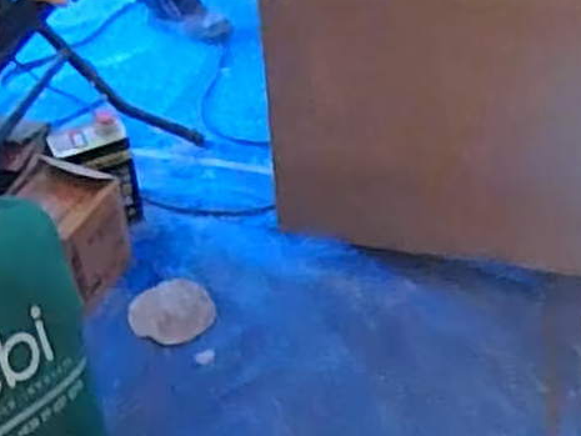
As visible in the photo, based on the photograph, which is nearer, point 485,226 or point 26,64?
point 485,226

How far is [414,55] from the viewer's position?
190.3 cm

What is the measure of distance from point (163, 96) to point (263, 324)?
919 millimetres

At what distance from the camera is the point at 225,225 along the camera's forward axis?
7.585ft

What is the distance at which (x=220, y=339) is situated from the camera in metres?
2.060

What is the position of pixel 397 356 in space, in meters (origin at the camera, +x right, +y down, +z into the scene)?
(0.216, 0.279, 1.943)

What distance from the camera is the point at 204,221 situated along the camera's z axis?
7.658 feet

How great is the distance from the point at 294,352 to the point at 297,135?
0.445m

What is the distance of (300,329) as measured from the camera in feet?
6.703

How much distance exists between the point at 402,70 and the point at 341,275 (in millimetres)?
465

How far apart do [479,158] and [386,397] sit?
0.530 meters

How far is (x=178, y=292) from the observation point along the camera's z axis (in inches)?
84.74

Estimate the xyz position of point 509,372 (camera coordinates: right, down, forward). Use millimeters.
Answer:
(425, 303, 1888)

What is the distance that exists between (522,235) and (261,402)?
64.9 cm

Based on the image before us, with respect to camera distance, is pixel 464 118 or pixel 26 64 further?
pixel 26 64

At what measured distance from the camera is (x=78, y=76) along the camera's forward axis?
2597mm

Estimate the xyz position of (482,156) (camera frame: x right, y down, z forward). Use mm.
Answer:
(391, -122, 2006)

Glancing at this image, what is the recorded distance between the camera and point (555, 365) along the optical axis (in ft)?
6.193

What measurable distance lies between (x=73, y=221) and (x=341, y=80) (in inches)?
25.12

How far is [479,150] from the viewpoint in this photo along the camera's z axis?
6.572 feet
